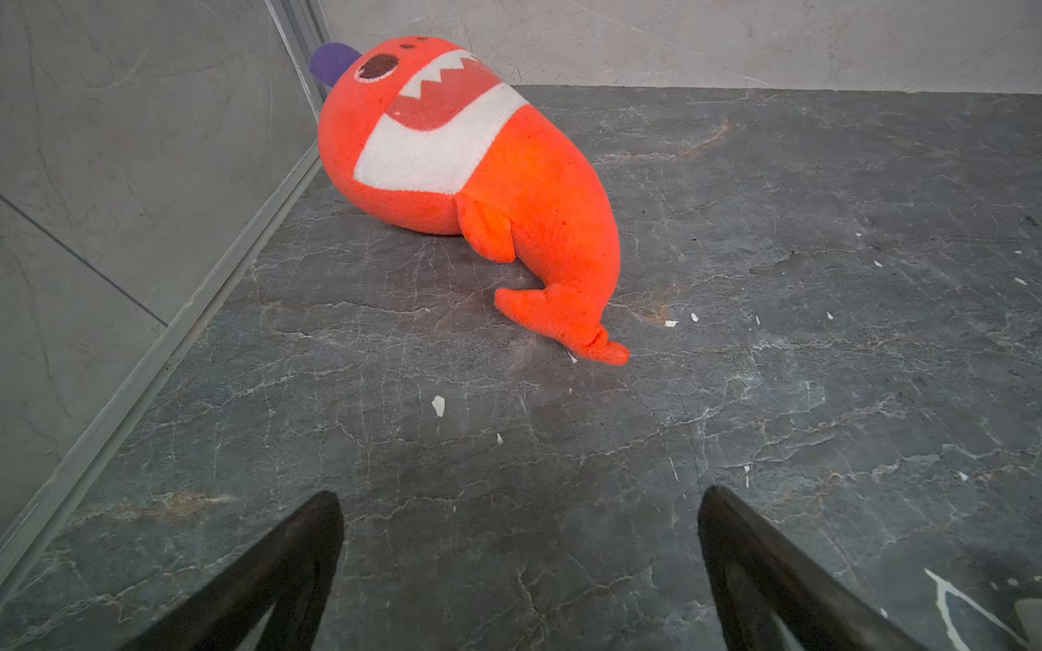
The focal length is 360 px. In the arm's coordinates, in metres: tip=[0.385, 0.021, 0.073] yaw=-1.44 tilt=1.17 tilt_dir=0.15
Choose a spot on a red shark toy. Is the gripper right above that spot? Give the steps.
Red shark toy: at (443, 154)
Going straight down, the gripper lands at: (524, 558)
Offset right in the image ~ -0.036 m
Offset up in the image ~ 0.150 m
Image right, in the arm's axes = (cos(yaw), sin(yaw)) = (cos(-1.44), sin(-1.44)) = (0.130, -0.991)
Image up, in the arm's axes = (-sin(yaw), cos(yaw)) = (0.991, 0.130)
Move = offset right * image right + offset up * image up = -0.036 * (0.130, -0.991) + 0.150 * (0.991, 0.130) = (0.144, 0.055) m
New position = tip + move = (0.385, 0.021) + (0.144, 0.055) = (0.529, 0.076) m
Distance to move = sqrt(0.144**2 + 0.055**2) = 0.154 m
Lined up (within 0.02 m)? 0.154 >= 0.02, so no
